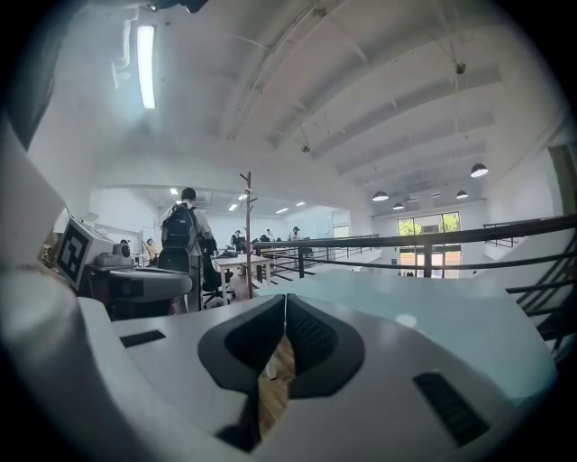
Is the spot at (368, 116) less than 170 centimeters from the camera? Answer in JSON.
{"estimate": false}
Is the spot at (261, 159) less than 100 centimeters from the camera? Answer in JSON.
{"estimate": false}
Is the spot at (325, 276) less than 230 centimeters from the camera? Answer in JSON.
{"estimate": true}
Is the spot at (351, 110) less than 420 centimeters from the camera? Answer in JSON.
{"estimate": true}
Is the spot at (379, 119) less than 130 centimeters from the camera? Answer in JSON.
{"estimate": false}
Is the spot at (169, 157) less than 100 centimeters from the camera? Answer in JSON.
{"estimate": false}
